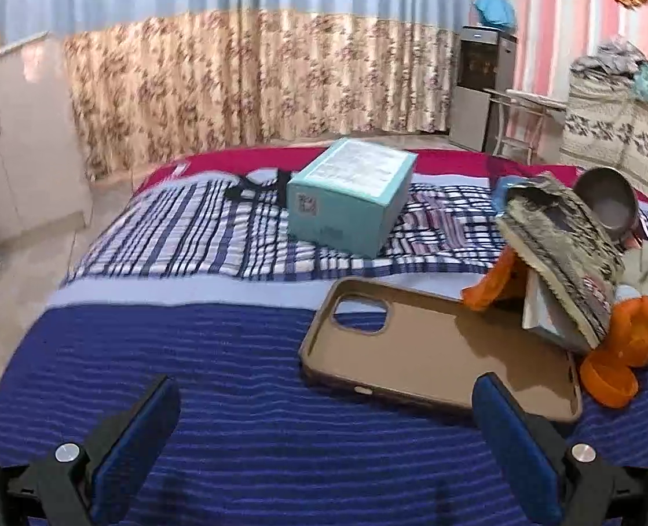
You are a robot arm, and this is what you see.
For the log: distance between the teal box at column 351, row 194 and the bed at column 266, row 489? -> Roughly 0.180 m.
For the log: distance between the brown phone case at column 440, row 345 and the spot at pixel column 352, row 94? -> Roughly 2.580 m.
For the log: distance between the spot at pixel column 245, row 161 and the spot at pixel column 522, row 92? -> Roughly 2.414 m.
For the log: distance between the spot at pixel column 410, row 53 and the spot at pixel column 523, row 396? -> Roughly 2.836 m.
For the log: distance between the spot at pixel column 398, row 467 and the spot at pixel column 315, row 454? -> Roughly 0.034 m.
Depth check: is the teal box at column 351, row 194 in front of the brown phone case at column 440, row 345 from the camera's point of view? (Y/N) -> N.
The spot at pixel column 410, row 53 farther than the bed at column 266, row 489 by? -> Roughly 2.248 m.
